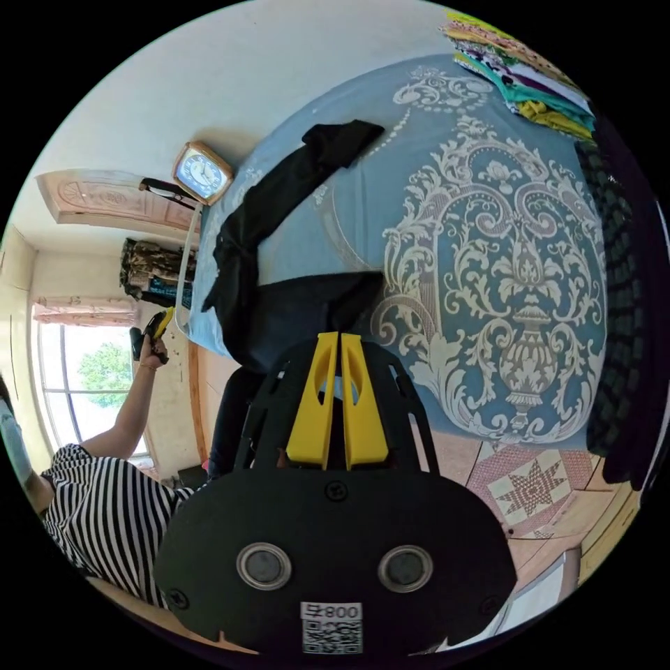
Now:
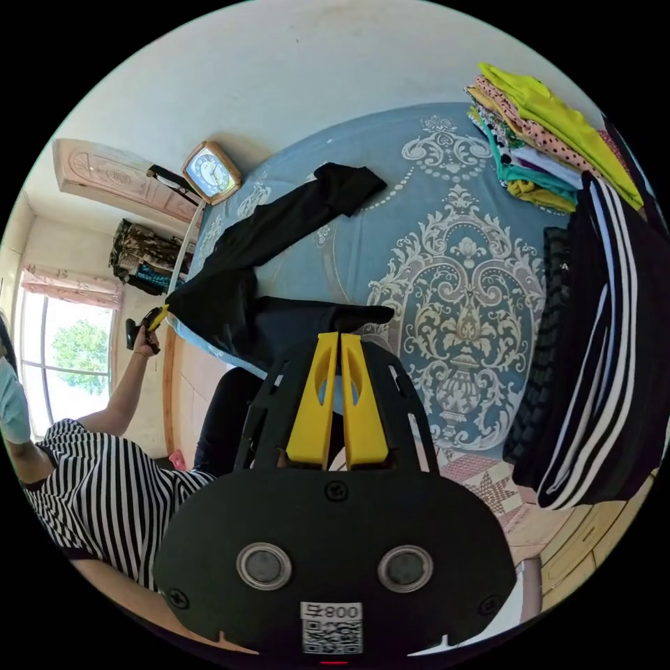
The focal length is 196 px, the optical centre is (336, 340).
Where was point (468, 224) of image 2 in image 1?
[491, 147]
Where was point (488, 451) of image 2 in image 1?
[565, 442]
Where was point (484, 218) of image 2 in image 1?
[506, 141]
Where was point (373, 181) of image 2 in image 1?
[368, 128]
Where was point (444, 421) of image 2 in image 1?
[513, 408]
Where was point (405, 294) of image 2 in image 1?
[433, 236]
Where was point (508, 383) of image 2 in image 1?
[587, 341]
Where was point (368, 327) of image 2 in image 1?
[391, 288]
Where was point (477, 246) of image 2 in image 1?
[509, 168]
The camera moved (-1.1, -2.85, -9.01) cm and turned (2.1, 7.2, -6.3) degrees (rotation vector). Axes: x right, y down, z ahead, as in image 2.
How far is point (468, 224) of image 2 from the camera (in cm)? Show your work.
Same point in image 1: (491, 147)
Lens distortion: too large to triangulate
Depth by eye ≈ 25.1 cm
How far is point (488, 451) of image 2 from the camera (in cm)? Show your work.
Same point in image 1: (565, 442)
Lens distortion: too large to triangulate
Depth by eye ≈ 21.0 cm
